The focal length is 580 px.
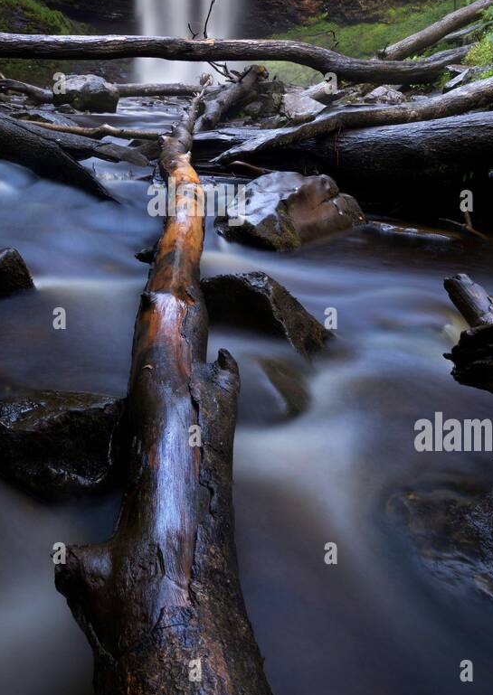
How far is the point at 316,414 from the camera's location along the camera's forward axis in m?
2.92

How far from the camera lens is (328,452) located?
2.69m

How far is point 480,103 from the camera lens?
6.37 m

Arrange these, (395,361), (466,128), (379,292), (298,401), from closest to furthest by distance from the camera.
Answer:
(298,401), (395,361), (379,292), (466,128)

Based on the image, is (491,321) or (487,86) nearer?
(491,321)

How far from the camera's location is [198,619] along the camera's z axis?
1364 millimetres

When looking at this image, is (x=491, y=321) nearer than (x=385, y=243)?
Yes

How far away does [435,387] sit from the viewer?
3.21 m

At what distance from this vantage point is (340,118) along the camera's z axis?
6195mm

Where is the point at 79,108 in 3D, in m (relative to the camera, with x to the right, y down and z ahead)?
(-3.48, -4.98, 11.24)

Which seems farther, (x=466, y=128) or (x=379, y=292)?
(x=466, y=128)

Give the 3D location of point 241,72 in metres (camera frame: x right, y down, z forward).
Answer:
(-0.07, -5.00, 9.93)

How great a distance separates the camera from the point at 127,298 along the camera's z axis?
401cm

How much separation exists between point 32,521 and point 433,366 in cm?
229

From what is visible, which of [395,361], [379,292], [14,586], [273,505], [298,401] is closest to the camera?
[14,586]

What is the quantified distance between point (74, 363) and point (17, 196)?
3604mm

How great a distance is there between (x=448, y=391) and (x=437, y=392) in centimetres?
5

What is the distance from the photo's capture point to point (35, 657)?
67.6 inches

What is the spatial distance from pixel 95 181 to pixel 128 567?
5.27 metres

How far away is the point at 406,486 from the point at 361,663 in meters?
0.78

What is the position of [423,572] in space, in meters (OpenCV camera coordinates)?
(0.56, 0.70, 2.10)

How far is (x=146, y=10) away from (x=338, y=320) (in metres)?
23.1

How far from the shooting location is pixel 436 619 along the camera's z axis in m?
1.96
